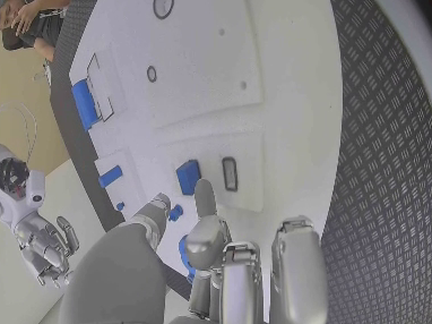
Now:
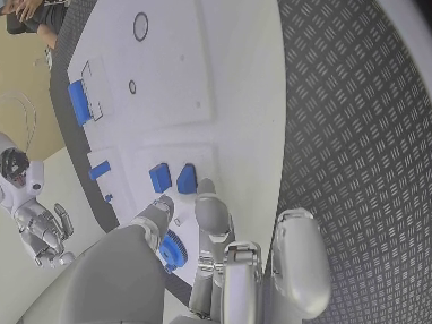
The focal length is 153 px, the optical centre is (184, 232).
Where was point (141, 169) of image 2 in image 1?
[162, 170]
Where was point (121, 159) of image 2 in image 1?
[136, 161]
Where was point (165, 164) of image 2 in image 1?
[195, 161]
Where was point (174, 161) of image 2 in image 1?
[207, 156]
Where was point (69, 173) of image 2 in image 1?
[75, 186]
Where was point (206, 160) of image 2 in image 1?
[250, 151]
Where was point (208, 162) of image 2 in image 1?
[253, 153]
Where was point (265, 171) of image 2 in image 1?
[320, 163]
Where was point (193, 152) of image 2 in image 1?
[233, 143]
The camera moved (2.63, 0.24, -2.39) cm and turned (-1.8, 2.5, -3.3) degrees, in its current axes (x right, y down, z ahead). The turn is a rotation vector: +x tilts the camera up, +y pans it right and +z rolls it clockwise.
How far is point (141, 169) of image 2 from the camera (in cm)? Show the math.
Same point in image 1: (162, 170)
Lens distortion: too large to triangulate
Estimated depth ≈ 18.9 cm
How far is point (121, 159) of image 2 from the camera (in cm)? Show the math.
Same point in image 1: (136, 161)
Lens distortion: too large to triangulate
Estimated depth ≈ 21.3 cm
